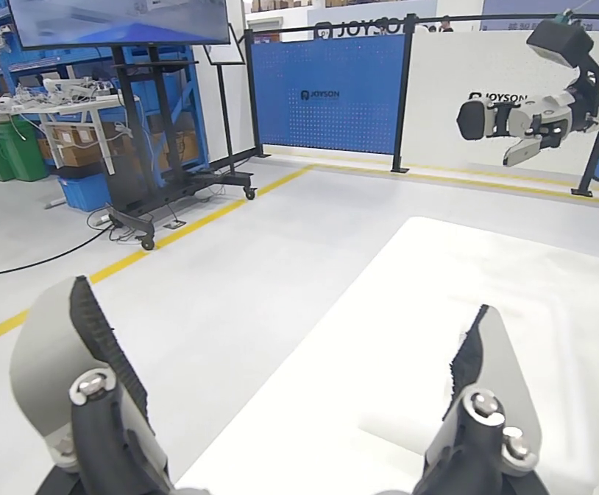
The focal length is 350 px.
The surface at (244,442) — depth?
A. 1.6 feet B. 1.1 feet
B. 1.1 feet
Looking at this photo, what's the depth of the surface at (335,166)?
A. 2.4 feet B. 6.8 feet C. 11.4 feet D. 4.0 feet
C. 11.4 feet
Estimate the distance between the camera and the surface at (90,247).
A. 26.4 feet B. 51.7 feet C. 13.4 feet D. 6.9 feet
D. 6.9 feet
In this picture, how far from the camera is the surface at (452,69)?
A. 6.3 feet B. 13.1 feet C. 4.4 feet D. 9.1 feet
D. 9.1 feet
